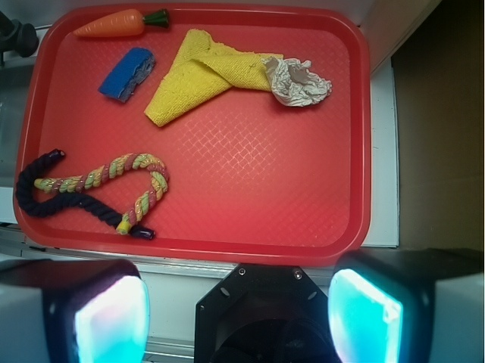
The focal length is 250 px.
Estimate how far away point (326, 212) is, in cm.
28.9
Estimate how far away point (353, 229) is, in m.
0.281
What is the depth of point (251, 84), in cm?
29.2
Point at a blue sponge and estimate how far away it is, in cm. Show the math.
Position in the image: (127, 73)
Edge pixels: (108, 97), (148, 50)
Size in the image = √((148 - 108)² + (97 - 50)²) = 62 px
Actual size ≈ 7.4 cm
Depth = focal length · actual size / size in the image = 250 · 7.4 / 62 = 29.8 cm
